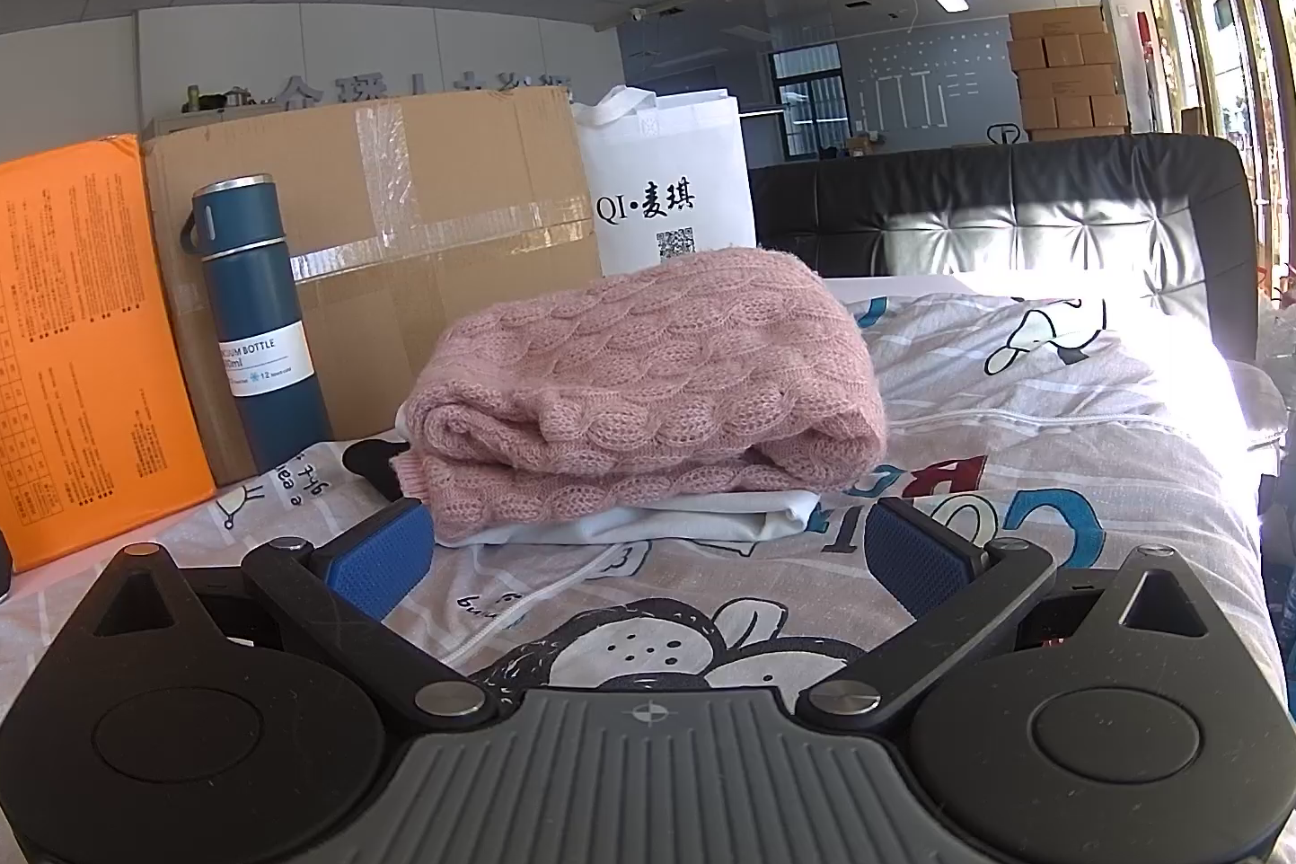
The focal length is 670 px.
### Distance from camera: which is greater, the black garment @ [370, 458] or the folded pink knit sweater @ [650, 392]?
The black garment

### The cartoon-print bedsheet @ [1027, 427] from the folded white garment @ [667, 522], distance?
18.5 centimetres

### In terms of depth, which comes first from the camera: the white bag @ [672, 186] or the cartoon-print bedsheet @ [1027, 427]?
The cartoon-print bedsheet

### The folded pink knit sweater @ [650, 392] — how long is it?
21.0 centimetres

